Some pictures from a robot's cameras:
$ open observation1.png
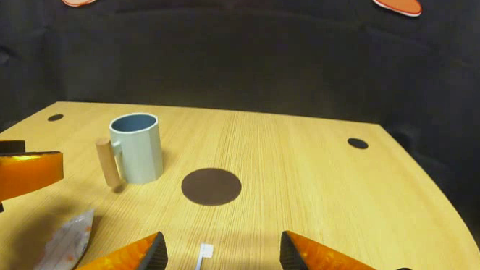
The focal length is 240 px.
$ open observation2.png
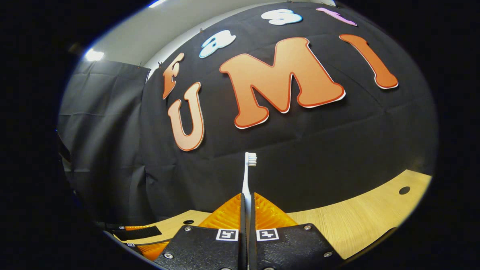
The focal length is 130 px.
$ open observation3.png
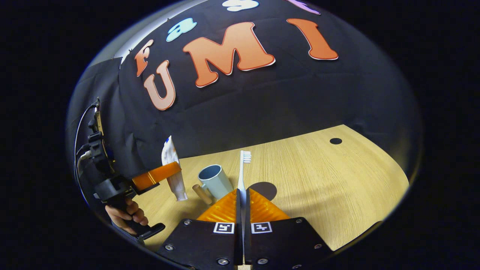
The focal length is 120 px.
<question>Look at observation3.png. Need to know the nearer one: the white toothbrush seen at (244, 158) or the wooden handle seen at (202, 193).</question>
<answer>That would be the white toothbrush.</answer>
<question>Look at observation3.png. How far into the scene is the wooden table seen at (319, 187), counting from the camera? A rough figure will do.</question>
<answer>23 centimetres from the camera.</answer>
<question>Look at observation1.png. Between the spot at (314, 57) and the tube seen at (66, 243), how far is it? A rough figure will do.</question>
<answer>Somewhere around 61 centimetres.</answer>
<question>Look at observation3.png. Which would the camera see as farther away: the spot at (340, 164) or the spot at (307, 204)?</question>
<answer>The spot at (340, 164) is deeper.</answer>
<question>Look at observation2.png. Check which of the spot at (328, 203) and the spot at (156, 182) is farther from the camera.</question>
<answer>Looks like the spot at (156, 182).</answer>
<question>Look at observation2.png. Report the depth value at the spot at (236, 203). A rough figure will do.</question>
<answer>Its depth is about 11 centimetres.</answer>
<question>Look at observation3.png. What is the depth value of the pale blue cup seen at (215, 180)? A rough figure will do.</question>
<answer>The depth is 28 centimetres.</answer>
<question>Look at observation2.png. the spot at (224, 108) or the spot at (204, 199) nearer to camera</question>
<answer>The spot at (224, 108) is nearer.</answer>
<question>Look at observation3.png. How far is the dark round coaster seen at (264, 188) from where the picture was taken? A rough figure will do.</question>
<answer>Somewhere near 30 centimetres.</answer>
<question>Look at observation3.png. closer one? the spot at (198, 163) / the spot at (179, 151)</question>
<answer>I'd say the spot at (198, 163).</answer>
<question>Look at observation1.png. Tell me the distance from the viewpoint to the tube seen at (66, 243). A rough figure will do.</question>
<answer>The tube seen at (66, 243) sits about 18 centimetres away.</answer>
